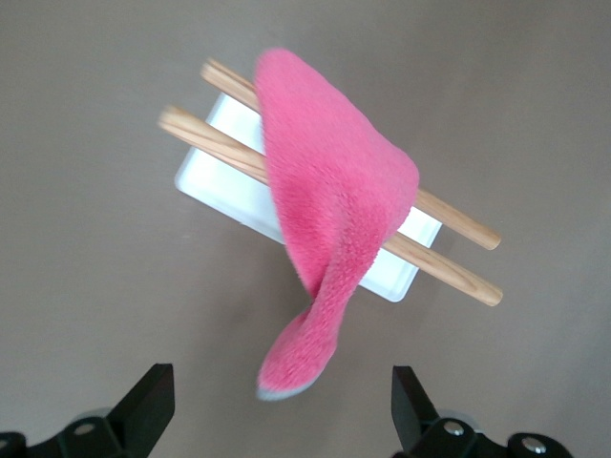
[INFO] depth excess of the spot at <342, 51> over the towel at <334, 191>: 12.5 cm.
